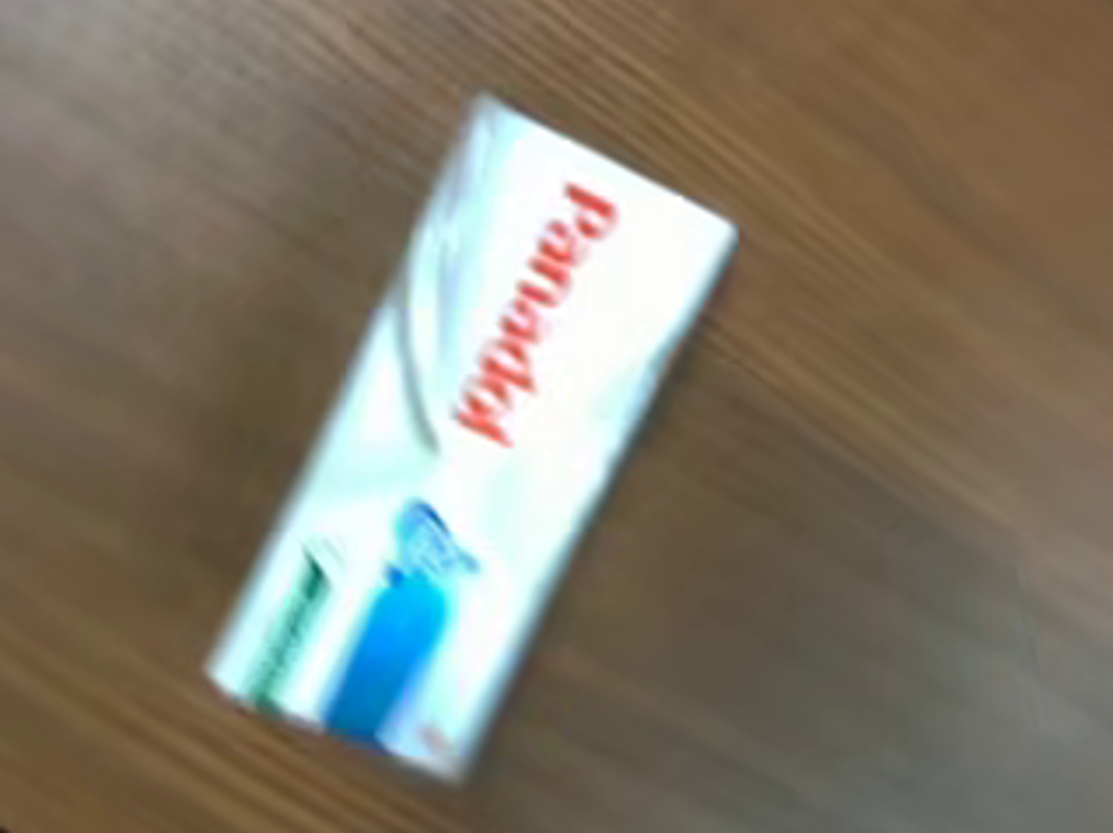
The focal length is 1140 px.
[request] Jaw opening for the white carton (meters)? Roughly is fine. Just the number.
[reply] 0.05
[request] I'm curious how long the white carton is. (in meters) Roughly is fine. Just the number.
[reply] 0.12
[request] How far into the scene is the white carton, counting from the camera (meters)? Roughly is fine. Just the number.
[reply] 0.20
